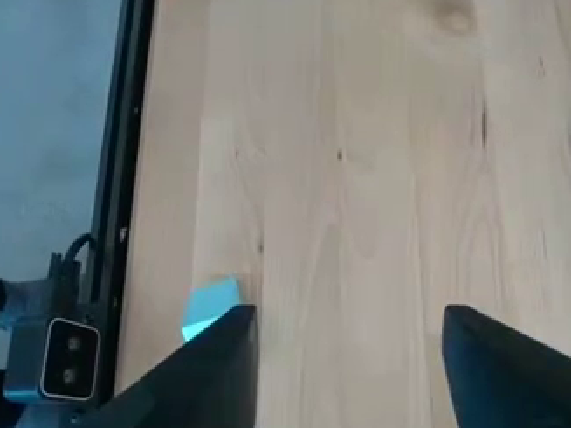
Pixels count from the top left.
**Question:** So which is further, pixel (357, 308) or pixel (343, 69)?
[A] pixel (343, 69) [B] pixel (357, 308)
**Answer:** A

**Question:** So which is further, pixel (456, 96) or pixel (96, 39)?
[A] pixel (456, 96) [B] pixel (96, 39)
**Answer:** B

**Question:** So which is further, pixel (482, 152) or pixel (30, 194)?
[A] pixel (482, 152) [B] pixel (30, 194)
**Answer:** B

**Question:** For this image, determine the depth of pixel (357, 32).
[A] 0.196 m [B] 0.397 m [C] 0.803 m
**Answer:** B

